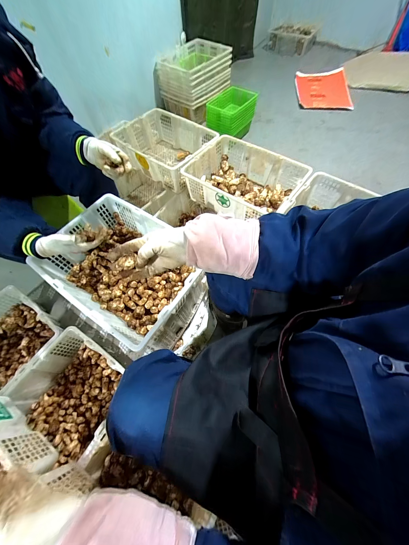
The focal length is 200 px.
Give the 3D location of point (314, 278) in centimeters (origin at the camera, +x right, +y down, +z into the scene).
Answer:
(17.6, 1.0, 31.6)

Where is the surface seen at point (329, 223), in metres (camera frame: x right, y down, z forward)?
(0.186, -0.074, 0.294)

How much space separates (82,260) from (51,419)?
0.60m

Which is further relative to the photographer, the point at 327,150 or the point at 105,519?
the point at 327,150

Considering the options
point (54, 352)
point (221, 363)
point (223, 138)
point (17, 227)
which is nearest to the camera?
point (221, 363)

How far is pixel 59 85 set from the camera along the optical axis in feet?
3.75

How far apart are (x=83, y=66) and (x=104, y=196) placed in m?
1.06

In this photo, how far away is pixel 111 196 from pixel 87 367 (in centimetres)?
67.0

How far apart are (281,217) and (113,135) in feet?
3.67

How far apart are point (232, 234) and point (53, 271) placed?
66.2cm

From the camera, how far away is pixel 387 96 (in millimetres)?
1776

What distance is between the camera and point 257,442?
0.28m

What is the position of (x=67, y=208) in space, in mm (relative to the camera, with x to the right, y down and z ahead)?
(-722, -340, 1037)

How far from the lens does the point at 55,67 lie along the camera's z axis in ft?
3.50

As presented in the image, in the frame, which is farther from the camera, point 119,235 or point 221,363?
point 119,235

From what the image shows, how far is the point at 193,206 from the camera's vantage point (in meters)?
1.20

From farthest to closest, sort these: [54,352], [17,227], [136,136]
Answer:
[136,136] > [54,352] > [17,227]

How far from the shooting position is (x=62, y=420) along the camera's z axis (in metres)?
0.72

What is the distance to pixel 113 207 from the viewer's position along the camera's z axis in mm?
752

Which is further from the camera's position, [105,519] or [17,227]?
[17,227]

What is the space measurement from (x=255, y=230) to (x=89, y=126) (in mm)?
1689

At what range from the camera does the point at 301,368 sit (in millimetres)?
188

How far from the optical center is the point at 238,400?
1.169 feet
